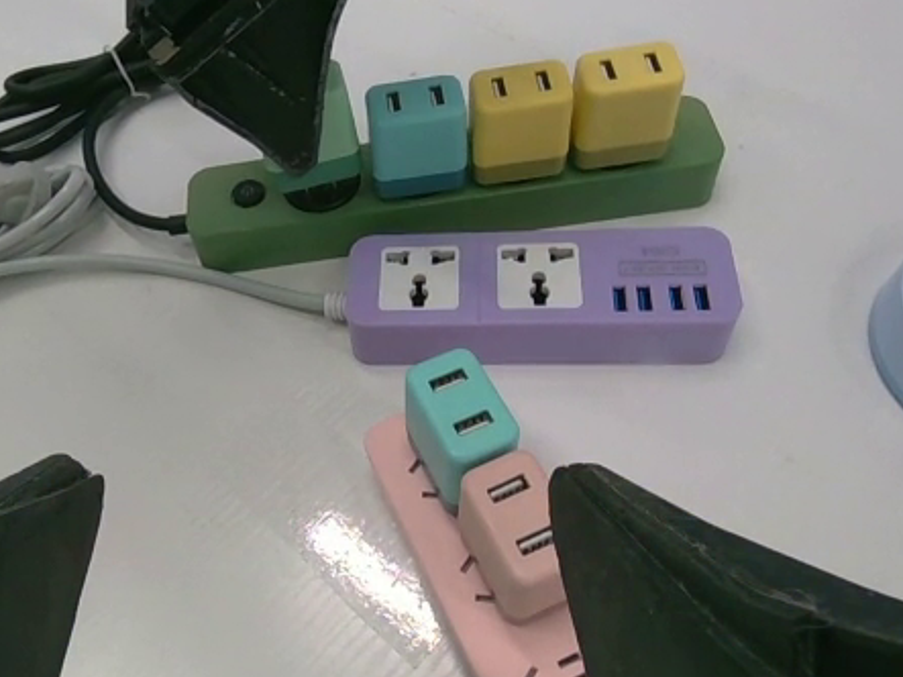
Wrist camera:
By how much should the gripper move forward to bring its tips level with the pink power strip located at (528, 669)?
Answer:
0.5 in
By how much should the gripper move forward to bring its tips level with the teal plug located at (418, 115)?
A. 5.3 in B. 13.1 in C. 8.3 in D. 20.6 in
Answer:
C. 8.3 in
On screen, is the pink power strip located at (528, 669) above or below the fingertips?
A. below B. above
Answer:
A. below
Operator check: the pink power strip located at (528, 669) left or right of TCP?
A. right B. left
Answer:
A. right
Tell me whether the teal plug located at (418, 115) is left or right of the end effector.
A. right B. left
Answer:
A. right
